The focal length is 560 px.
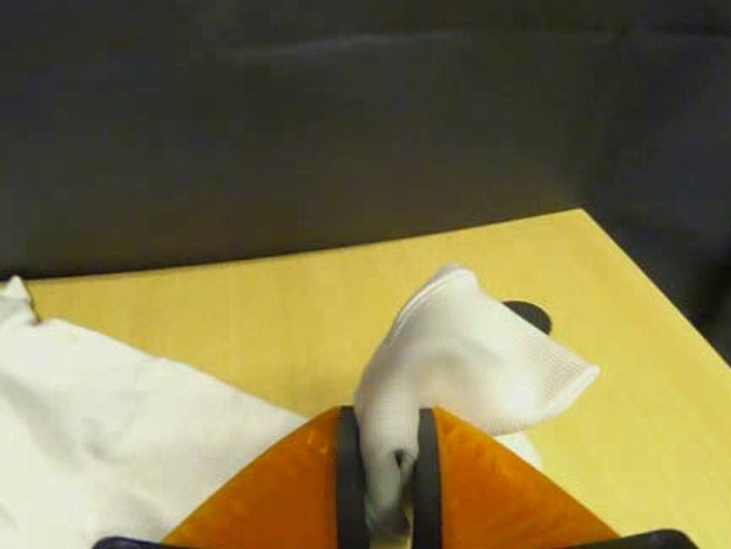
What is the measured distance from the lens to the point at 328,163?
405 millimetres

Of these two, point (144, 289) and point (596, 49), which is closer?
point (596, 49)

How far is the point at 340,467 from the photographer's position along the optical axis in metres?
0.115

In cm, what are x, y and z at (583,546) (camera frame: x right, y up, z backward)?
(3.5, -5.3, -7.5)

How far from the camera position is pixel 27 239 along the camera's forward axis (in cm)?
40.1

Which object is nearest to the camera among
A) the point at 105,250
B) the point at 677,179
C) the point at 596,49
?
the point at 596,49

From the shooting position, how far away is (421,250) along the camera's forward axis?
1.621 feet

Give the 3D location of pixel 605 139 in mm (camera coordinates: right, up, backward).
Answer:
(224, 135, -454)

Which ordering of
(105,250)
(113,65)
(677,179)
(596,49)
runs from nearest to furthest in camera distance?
(113,65) < (596,49) < (105,250) < (677,179)

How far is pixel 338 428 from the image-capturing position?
0.444 ft

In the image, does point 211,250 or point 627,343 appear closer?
point 627,343

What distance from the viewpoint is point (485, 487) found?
0.106 metres

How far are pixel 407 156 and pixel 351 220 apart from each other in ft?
0.277

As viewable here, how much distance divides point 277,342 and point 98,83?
248mm

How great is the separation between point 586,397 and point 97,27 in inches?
16.75

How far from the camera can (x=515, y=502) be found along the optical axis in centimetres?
9.9

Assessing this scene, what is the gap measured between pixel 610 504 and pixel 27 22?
1.603 feet

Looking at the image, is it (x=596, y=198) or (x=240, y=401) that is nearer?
(x=240, y=401)

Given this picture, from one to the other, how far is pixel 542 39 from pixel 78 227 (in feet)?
1.331

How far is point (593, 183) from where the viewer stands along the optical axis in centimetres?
50.2

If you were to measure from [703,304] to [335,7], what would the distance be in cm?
60.0

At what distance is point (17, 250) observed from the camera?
41.0cm

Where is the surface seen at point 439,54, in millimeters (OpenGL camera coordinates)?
(52, 171, -346)
